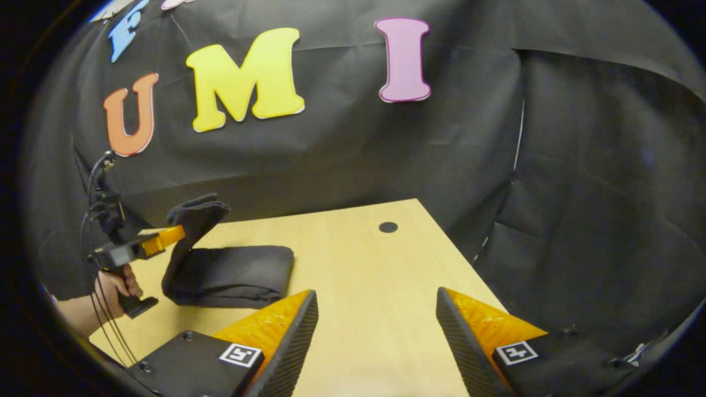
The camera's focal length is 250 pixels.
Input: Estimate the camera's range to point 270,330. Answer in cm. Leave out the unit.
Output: 9.4
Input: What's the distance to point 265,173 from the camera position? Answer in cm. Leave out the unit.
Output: 70.0
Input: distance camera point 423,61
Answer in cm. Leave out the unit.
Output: 58.9
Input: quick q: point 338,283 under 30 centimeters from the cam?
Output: No.
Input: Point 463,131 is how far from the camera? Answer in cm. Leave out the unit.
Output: 72.7
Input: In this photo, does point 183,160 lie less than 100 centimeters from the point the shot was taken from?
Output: Yes.
